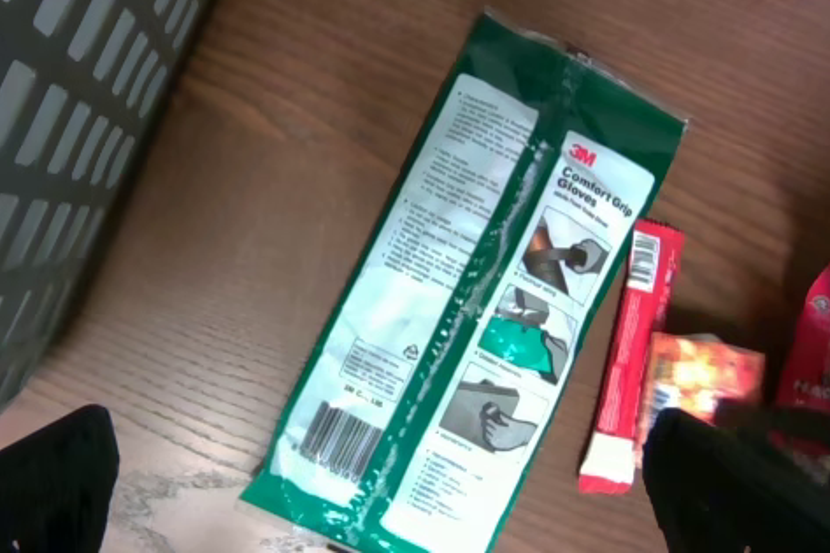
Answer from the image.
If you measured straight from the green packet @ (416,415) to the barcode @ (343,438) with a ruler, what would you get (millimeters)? 41 millimeters
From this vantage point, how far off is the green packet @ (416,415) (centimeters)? 30.5 centimeters
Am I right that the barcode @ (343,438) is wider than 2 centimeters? yes
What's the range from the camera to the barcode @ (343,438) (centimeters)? 30.2 centimeters
